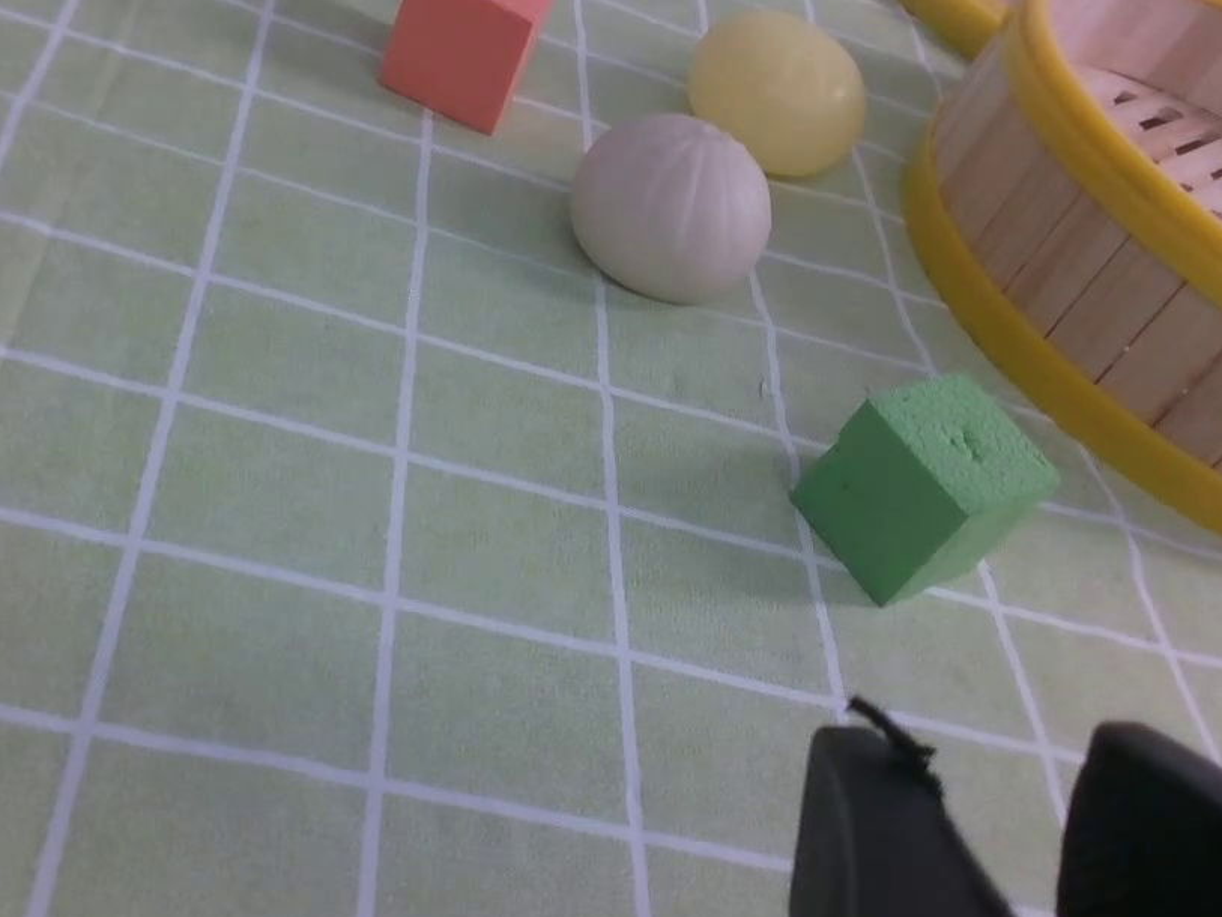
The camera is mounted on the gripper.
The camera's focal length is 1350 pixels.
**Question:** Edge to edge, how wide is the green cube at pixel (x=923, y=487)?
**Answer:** 4.8 centimetres

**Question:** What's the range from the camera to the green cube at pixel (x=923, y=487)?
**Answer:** 28.1 centimetres

